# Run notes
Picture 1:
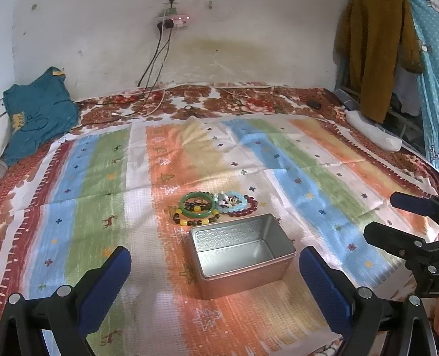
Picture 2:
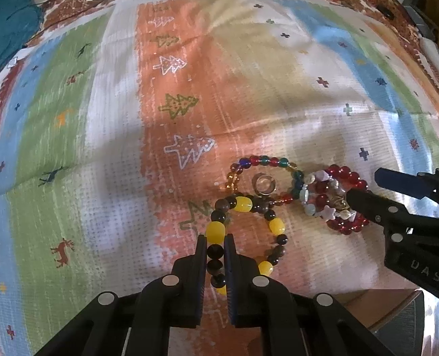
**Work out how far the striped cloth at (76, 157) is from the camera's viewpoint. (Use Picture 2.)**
17.3 cm

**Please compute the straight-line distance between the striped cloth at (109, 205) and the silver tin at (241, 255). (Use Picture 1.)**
28.9 cm

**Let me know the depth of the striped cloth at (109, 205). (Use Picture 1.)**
39.7 cm

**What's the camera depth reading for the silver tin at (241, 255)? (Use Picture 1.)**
33.9 cm

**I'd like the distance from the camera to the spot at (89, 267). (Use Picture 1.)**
27.6 cm

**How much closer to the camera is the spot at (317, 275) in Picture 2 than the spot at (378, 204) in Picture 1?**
32.5 cm

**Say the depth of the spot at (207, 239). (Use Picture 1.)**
32.5 cm

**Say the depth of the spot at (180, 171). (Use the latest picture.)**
17.3 cm

